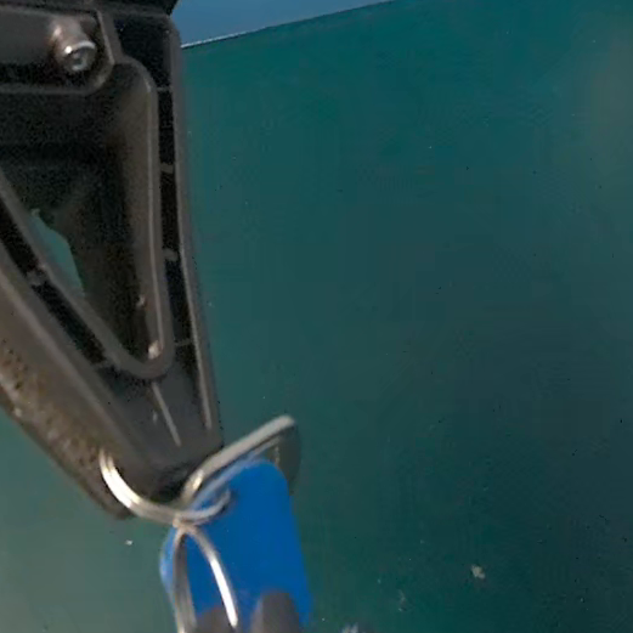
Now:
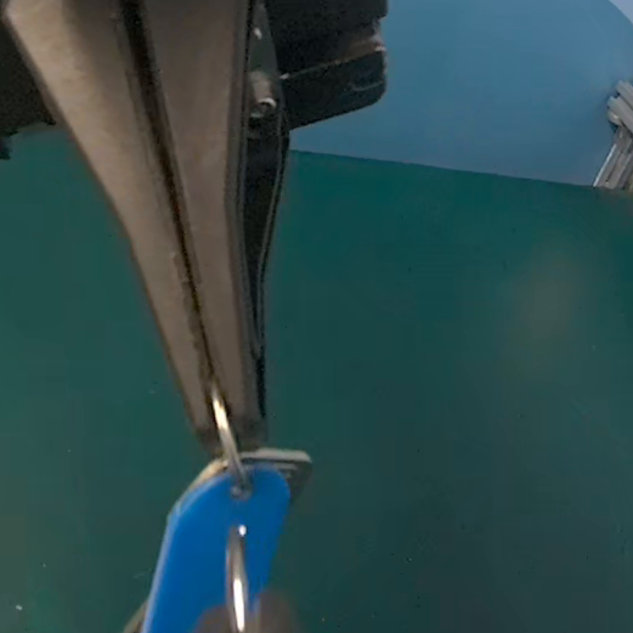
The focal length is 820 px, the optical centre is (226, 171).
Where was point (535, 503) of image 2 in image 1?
[627, 295]
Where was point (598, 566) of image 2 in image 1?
out of view
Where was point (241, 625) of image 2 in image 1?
on the gripper
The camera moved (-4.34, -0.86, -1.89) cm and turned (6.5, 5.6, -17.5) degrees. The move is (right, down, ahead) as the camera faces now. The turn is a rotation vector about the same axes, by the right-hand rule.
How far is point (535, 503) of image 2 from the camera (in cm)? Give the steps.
In image 1: (627, 295)
Lens distortion: small, but non-square pixels can throw off triangulation
Depth by eye ≈ 52.4 cm
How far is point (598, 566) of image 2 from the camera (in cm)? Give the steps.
In image 1: out of view, so can't triangulate
Depth by eye ≈ 49.5 cm
